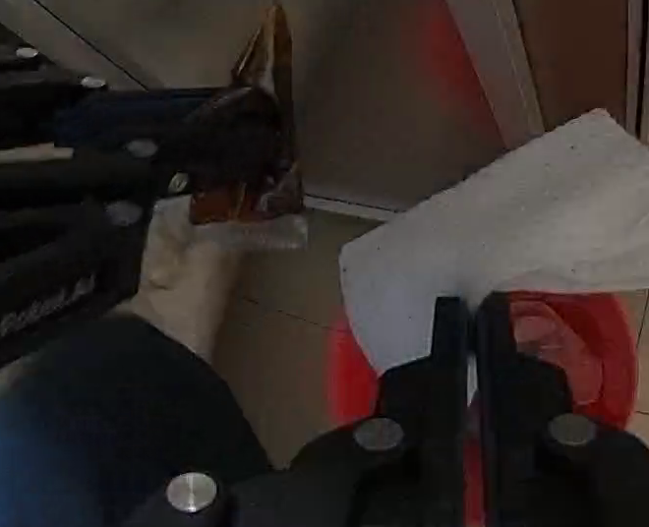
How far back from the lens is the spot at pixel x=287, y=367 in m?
0.669 metres

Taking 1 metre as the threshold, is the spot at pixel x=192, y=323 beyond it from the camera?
no

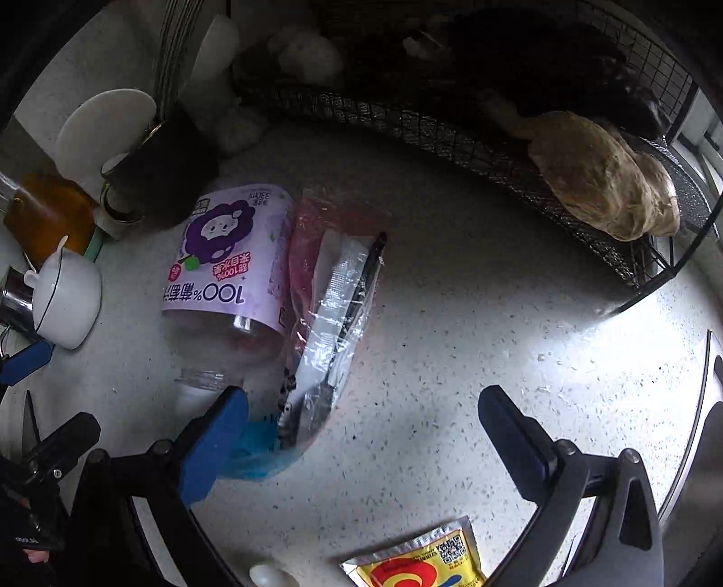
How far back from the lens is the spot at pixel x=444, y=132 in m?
0.134 metres

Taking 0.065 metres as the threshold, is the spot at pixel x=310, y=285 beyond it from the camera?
yes

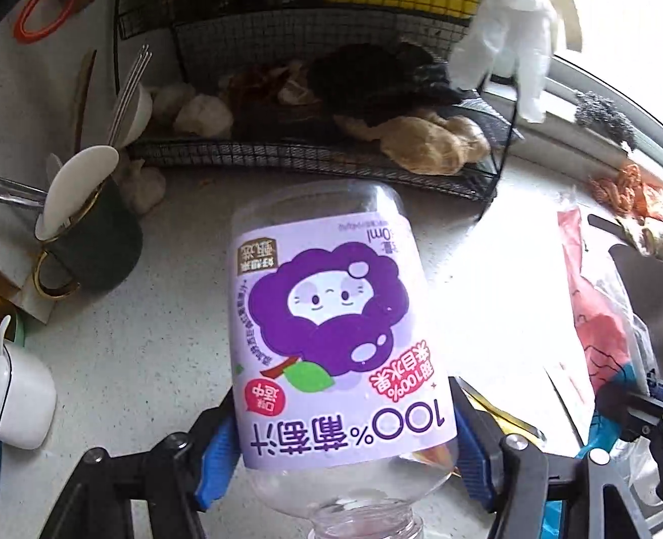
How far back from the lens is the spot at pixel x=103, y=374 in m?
0.196 metres

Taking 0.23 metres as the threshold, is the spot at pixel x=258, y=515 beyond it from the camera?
no

